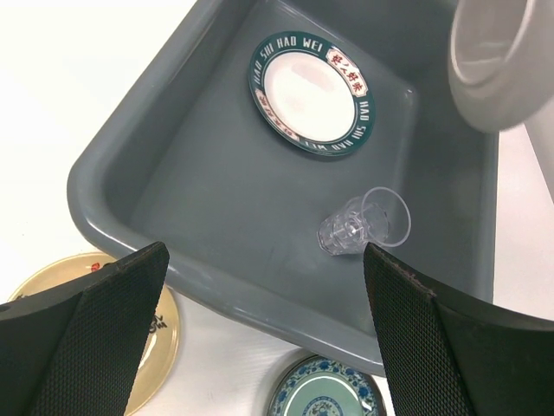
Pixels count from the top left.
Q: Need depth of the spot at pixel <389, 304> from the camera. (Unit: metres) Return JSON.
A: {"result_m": 0.111}
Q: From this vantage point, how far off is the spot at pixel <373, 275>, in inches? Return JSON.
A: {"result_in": 5.1}
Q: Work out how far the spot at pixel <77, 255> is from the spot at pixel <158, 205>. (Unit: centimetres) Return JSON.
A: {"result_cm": 9.1}
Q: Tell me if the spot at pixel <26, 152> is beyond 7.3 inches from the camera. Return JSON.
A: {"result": true}
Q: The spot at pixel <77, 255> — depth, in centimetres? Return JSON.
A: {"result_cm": 31.4}
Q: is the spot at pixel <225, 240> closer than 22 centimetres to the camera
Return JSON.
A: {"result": false}
